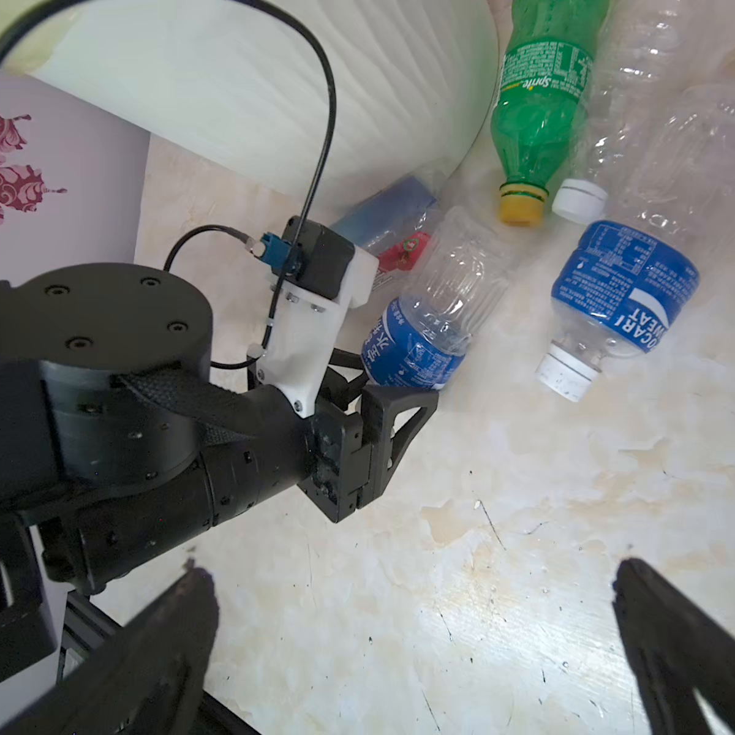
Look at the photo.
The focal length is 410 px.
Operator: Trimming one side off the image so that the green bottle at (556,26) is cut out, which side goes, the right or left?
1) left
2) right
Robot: 2)
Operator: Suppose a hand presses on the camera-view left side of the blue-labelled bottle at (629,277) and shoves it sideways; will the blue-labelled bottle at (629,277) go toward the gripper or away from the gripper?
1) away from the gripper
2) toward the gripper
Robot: 1)
